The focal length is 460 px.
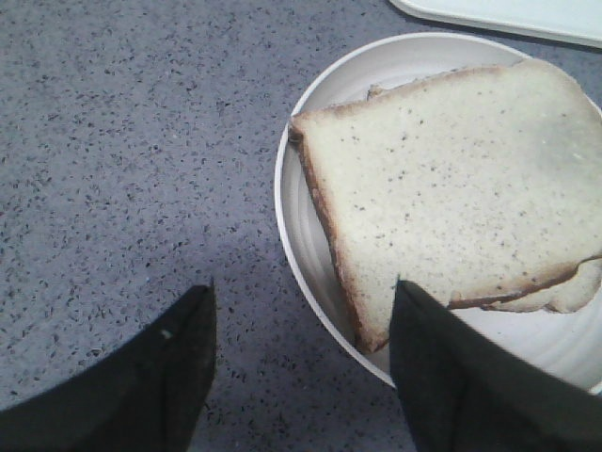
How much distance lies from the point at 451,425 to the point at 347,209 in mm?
125

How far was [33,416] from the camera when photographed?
0.212ft

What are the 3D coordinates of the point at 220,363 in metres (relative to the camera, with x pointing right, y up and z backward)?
(-0.037, -0.072, -0.210)

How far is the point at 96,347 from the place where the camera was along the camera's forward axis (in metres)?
0.206

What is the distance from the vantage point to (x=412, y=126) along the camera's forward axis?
0.213 meters

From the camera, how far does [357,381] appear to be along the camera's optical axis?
0.216 m

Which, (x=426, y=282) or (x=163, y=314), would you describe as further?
(x=426, y=282)

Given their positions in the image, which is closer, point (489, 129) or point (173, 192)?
point (489, 129)

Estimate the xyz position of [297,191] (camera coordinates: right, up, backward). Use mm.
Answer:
(-2, 7, -232)

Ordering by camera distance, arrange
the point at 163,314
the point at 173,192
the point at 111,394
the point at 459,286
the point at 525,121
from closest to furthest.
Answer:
the point at 111,394 < the point at 163,314 < the point at 459,286 < the point at 525,121 < the point at 173,192

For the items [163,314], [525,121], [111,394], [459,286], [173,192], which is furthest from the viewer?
[173,192]

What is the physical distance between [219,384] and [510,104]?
0.605 feet

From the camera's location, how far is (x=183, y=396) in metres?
0.092

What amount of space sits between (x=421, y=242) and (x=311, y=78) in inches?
4.95

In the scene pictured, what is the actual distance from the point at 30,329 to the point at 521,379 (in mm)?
204

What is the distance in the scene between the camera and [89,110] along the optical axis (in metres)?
0.245

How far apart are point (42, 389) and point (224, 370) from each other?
76mm

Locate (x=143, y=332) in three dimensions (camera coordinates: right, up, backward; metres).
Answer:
(-0.030, -0.024, -0.089)

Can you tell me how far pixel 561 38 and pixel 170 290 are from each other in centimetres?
28.6

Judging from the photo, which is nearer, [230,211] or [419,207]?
[419,207]

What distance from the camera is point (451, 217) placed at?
201 millimetres

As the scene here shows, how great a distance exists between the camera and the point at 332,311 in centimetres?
20.8

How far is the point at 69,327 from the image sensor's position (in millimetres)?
207
